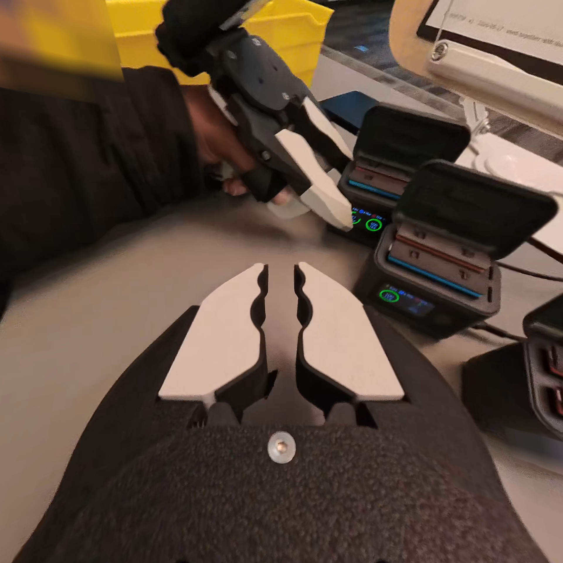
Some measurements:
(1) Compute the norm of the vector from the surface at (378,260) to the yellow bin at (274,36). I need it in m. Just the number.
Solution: 0.266
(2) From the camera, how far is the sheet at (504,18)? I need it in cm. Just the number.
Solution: 17.3
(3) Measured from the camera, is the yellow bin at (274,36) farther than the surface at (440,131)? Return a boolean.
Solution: true
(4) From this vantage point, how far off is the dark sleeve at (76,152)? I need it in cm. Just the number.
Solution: 14.2
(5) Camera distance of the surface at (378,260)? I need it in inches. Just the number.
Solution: 5.8
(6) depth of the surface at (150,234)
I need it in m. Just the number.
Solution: 0.212
